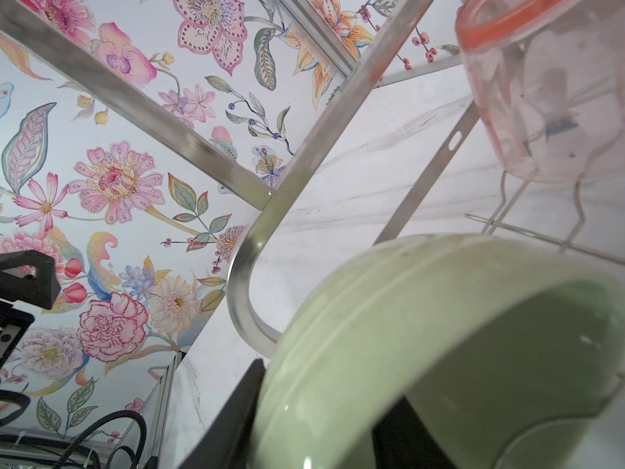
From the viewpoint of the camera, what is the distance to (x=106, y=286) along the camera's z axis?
0.56 meters

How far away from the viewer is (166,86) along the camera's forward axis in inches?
19.11

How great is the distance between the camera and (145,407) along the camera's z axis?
0.64m

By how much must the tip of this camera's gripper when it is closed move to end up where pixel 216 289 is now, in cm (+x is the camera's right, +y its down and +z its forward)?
(-23.2, 7.8, 54.8)

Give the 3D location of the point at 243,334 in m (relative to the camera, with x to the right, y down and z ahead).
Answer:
(-0.040, 0.055, 0.158)

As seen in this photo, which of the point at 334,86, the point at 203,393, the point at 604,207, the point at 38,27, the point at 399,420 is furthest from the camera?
the point at 334,86

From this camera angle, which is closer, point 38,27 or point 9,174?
point 38,27

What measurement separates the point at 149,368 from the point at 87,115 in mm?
536

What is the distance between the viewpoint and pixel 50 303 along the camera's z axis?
22.4 centimetres

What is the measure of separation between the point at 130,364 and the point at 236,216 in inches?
16.12

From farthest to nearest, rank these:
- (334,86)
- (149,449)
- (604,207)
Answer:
1. (334,86)
2. (149,449)
3. (604,207)

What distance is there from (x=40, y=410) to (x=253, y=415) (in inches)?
33.19

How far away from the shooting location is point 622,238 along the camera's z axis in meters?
0.14

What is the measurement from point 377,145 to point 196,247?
445 mm

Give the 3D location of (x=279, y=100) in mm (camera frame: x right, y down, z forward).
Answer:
(-72, -274, 558)

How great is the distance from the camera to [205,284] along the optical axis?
632 mm

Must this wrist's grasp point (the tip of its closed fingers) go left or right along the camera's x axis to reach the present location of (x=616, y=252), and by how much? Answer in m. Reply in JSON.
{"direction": "right", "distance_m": 0.161}

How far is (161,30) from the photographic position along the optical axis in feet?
1.49

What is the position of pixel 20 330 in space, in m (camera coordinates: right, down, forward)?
(-0.248, 0.077, 0.228)

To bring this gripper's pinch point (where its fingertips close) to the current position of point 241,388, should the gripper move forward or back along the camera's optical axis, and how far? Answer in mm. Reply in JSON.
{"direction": "back", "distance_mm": 18}

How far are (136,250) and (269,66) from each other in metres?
0.46

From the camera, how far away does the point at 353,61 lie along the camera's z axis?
1.795 feet

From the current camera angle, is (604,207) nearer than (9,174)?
Yes

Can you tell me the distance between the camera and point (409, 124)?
0.35 metres

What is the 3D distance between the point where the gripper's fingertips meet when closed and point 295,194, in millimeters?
78

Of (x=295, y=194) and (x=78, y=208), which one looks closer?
(x=295, y=194)

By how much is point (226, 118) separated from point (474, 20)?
512 mm
